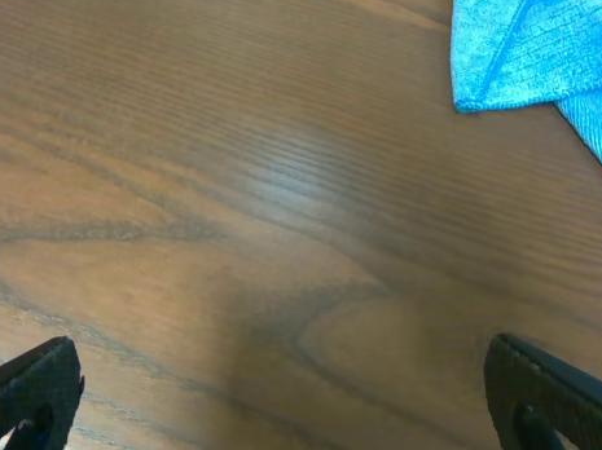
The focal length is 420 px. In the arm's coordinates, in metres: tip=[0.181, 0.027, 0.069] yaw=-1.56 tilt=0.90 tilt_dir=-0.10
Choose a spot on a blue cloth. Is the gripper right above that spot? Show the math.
Blue cloth: at (583, 47)
Spot straight below the gripper: (248, 394)
Gap right in the picture ≈ 0.185 m
Gap up in the picture ≈ 0.186 m
Picture right, in the arm's axes = (cos(yaw), sin(yaw)) = (cos(-1.56), sin(-1.56)) = (0.011, -1.000)
Picture up, in the arm's axes = (-sin(yaw), cos(yaw)) = (1.000, 0.011)
Move = gap right × picture right + gap up × picture up = 0.185 × (0.011, -1.000) + 0.186 × (1.000, 0.011) = (0.188, -0.183) m
New position = tip + move = (0.181, 0.027) + (0.188, -0.183) = (0.369, -0.156) m
Distance to move = √(0.188² + (-0.183)²) = 0.262 m
Lined up (within 0.02 m)? 0.262 ≥ 0.02, so no
